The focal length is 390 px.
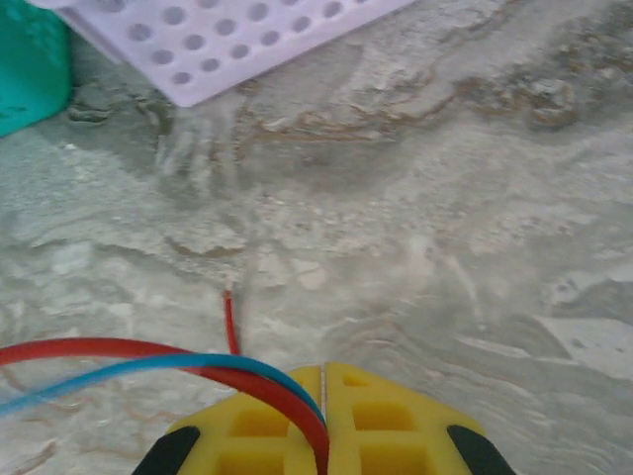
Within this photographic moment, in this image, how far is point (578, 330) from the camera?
0.455 ft

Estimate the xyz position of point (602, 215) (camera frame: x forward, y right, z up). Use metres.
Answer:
(0.146, 0.109, 0.009)

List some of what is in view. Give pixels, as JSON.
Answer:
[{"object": "red strand", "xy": [267, 384]}, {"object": "blue strand", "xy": [119, 368]}]

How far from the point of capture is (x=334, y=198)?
17.1cm

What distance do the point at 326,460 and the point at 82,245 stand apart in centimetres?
18.3

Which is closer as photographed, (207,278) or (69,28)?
(207,278)

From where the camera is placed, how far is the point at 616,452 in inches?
5.03

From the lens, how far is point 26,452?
6.85 inches

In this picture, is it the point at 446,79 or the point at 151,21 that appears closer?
the point at 151,21

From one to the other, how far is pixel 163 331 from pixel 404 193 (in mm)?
123

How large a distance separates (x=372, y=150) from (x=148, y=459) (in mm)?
146

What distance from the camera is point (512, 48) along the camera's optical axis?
0.170m

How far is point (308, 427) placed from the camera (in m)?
0.062

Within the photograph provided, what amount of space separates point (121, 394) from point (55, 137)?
14.8cm

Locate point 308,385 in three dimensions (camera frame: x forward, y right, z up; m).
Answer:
(0.079, -0.002, -0.030)

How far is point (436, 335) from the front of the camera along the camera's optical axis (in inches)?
5.85

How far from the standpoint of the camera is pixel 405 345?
0.150 meters
